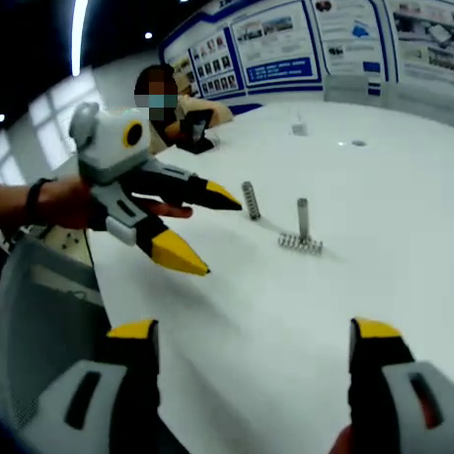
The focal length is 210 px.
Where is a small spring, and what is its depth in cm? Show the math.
Position in the image: (287, 241)
Edges: (278, 238), (321, 249)
Apparent size = √((321 − 278)² + (249 − 238)²) = 44 px
Real size ≈ 5.4 cm
Distance from the camera = focal length × real size / apparent size = 210 × 5.4 / 44 = 25.8 cm
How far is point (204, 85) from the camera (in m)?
2.970
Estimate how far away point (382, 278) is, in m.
0.179
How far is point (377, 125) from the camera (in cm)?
53.6
